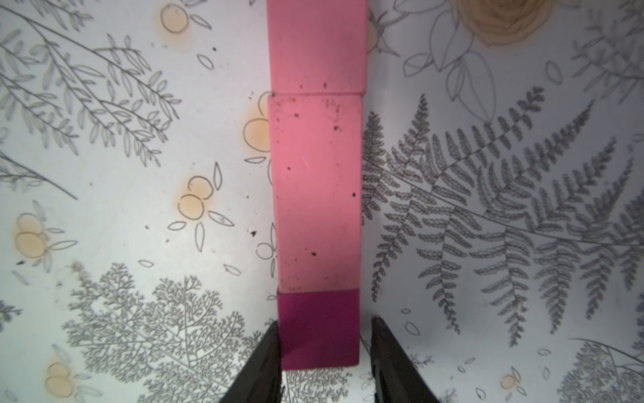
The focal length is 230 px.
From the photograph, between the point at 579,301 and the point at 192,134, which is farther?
the point at 579,301

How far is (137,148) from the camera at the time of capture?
82 mm

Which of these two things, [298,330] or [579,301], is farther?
[579,301]

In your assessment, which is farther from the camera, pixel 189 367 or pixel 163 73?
pixel 189 367

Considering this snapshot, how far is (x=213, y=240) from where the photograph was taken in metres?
0.090

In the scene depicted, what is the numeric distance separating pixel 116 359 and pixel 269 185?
0.320ft

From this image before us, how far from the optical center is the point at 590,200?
9.6cm

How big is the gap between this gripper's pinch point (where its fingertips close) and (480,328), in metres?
0.072

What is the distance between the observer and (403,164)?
0.288 feet

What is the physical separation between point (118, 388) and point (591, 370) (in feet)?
0.740

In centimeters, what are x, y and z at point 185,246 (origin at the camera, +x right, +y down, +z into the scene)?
(-5.5, 1.6, 9.0)

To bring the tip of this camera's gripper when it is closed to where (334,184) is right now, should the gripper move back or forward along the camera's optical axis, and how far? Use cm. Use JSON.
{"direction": "back", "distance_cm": 2.3}

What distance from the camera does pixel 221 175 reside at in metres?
0.085

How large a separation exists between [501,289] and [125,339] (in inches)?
6.48

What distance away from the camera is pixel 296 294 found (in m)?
0.080

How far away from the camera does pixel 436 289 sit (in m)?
0.099

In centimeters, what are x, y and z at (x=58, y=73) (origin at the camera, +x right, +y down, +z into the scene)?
(-9.0, -4.1, 7.6)

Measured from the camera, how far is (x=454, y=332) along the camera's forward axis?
10.4 cm

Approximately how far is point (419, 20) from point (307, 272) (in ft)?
0.297

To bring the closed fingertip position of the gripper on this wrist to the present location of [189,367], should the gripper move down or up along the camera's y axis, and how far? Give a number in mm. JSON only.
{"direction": "down", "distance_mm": 17}

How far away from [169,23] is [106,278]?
0.092 metres

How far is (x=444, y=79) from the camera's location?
83mm

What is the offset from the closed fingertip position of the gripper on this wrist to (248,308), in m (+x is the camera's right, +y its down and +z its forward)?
(-0.033, -0.009, 0.001)

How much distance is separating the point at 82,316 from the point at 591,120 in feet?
0.717

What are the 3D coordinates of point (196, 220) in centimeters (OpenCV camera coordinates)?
(-5.0, 0.6, 8.8)
